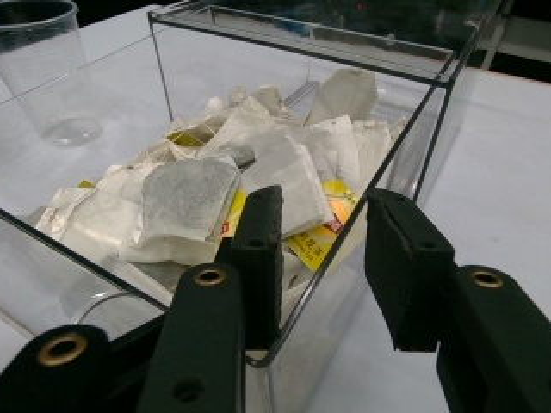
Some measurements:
[request] Tell me the distance between the camera and the tea bags near (188, 195). (in cm)
[reply] 15.4 centimetres
[request] what is distance of point (448, 222) to the camera
(in cm)
[reply] 23.5 centimetres
[request] Please estimate how far point (233, 305) lies from the tea bags near (188, 195). (in cm)
[reply] 9.7 centimetres
[request] what's the real distance point (66, 38) to point (546, 64)
(in cm)
[reply] 200.2 centimetres
[request] What is the distance between point (438, 307) and point (341, 166), measured point to point (cm)?
[reply] 10.0 centimetres
[request] I'm trying to tell which is farther from the camera, point (453, 236) or point (341, 166).
[reply] point (453, 236)
[request] Point (438, 307) vs point (66, 38): is the first one nearer the camera? Reply YES or NO.
[reply] YES
[request] Point (546, 64) or point (233, 305), which one's closer?
[reply] point (233, 305)
